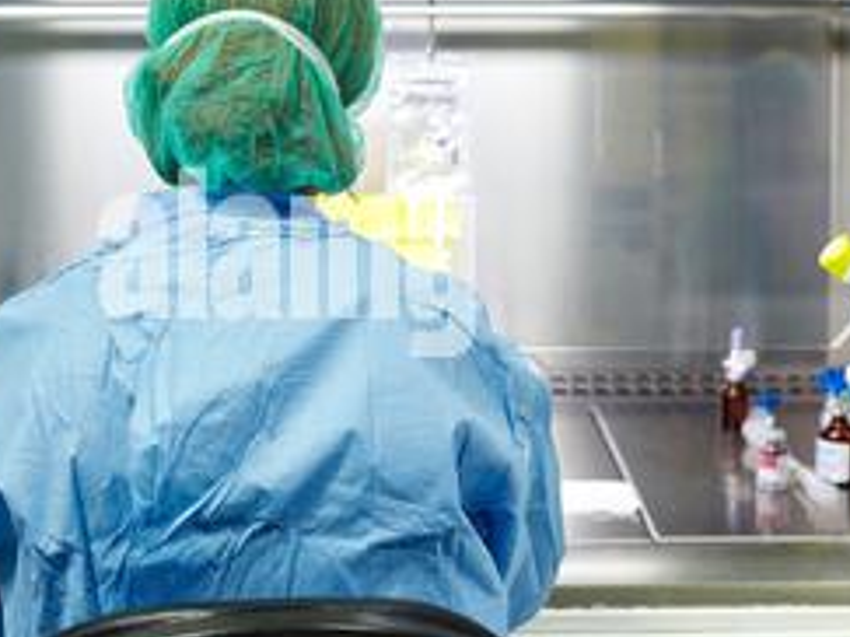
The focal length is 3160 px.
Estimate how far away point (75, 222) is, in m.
3.375
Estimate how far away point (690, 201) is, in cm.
339.1
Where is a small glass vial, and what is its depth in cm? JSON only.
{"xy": [841, 446], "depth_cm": 312.2}
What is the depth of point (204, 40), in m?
2.476
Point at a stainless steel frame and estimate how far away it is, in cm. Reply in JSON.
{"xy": [529, 260], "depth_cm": 339.5}
